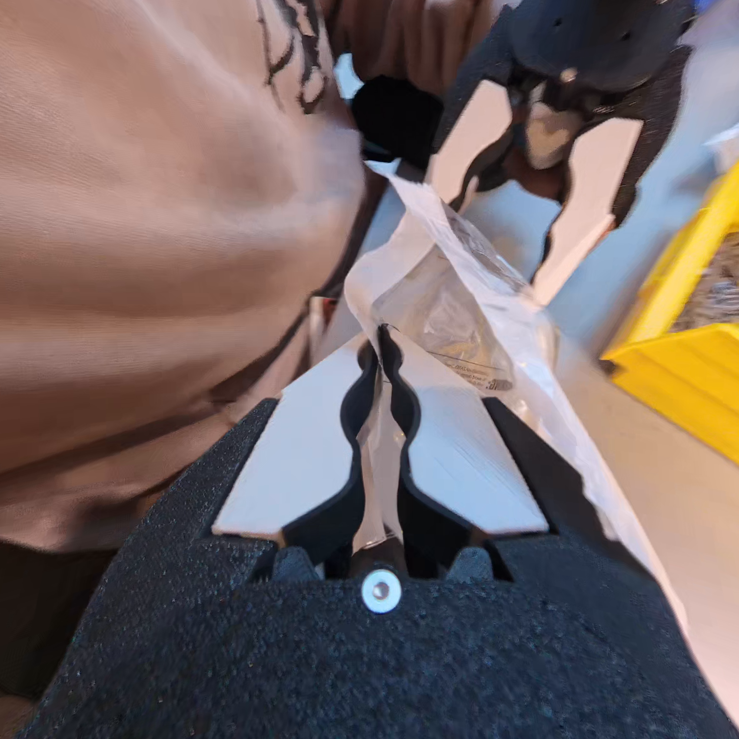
Answer this for the image: the surface at 637,179 closer to the camera than the surface at 103,674? (yes/no) -> no
Which lies at the greater depth: the surface at 132,434 or the surface at 706,42? -> the surface at 706,42
i need the depth for the surface at 457,24 -> 23.2 centimeters
